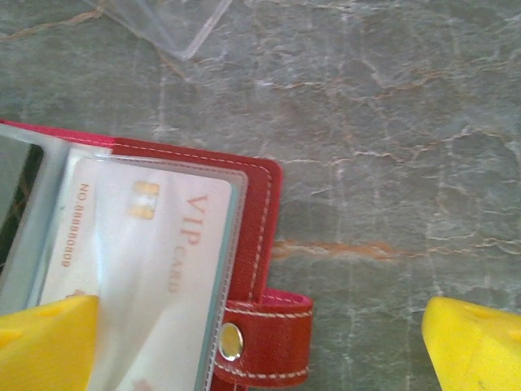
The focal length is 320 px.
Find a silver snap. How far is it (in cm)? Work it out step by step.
Position in the image: (230, 336)
Edge pixels: (230, 322), (230, 361)
Size in the image = 361 − 322 = 39 px
Physical size ≈ 1.1 cm
Distance = focal length × physical size / size in the image = 320 × 1.1 / 39 = 9.0 cm
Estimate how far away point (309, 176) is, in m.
0.107
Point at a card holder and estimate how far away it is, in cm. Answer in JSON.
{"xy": [269, 319], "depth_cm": 8.8}
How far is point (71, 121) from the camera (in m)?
0.113
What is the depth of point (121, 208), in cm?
9.8
